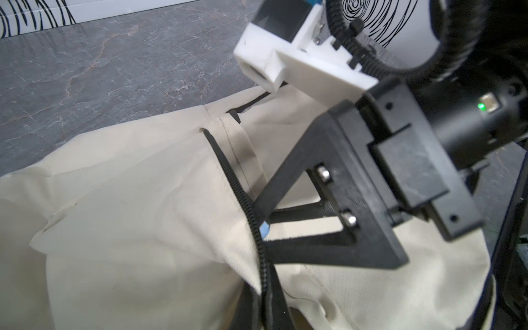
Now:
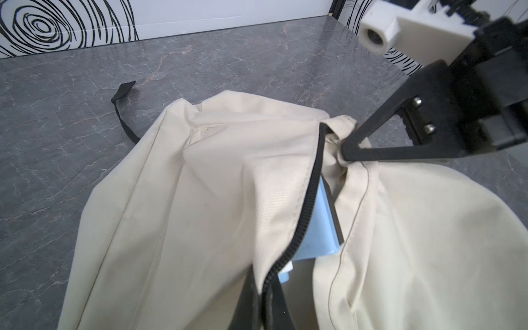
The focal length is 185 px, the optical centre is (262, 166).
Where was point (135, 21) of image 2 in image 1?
[66, 2]
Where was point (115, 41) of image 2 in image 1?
[47, 27]
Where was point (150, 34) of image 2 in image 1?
[87, 15]
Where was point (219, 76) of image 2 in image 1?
[172, 56]
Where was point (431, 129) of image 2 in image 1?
moved
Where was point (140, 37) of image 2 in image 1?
[77, 20]
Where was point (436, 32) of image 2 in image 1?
moved
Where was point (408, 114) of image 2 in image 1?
moved
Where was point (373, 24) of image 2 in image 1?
moved
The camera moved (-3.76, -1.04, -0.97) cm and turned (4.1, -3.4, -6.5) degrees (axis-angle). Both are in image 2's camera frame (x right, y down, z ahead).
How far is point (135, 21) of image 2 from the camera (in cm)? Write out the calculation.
In image 1: (66, 2)
Lens distortion: small, but non-square pixels can throw off triangulation
Estimated depth ≈ 39.3 cm
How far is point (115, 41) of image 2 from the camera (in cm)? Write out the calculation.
In image 1: (47, 27)
Lens distortion: small, but non-square pixels can throw off triangulation
Estimated depth ≈ 39.5 cm
